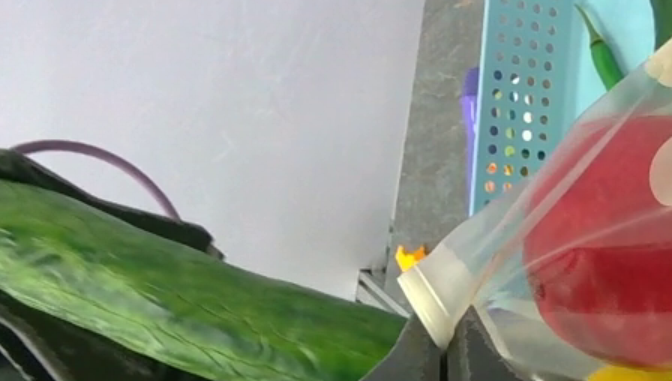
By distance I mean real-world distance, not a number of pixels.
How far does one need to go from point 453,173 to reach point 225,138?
0.30 metres

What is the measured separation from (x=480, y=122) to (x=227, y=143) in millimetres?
419

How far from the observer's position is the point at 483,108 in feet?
1.68

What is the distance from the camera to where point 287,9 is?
83.7 cm

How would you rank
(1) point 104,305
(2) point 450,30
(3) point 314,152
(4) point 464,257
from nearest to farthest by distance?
(4) point 464,257 → (1) point 104,305 → (2) point 450,30 → (3) point 314,152

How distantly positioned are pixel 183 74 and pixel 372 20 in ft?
0.81

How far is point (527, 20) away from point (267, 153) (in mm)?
435

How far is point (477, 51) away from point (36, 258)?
23.08 inches

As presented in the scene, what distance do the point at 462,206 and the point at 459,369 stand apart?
59.8 centimetres

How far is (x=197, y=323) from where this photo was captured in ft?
0.55

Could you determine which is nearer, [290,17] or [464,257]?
[464,257]

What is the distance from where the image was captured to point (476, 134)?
51.2cm

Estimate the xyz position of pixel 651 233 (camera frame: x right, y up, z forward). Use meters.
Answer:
(0.080, -0.011, 0.153)

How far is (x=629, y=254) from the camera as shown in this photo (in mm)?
151

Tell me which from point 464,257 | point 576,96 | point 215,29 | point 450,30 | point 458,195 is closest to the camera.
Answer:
point 464,257

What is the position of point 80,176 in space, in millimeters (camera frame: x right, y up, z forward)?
(-288, 14, 813)

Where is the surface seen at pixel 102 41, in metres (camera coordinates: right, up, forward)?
(-0.252, 0.163, 0.788)

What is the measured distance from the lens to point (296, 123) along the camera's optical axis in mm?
871

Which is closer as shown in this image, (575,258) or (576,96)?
(575,258)

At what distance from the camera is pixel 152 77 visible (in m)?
0.81

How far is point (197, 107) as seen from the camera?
831 millimetres

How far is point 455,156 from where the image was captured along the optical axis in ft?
2.33

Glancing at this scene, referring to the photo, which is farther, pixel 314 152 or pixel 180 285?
pixel 314 152
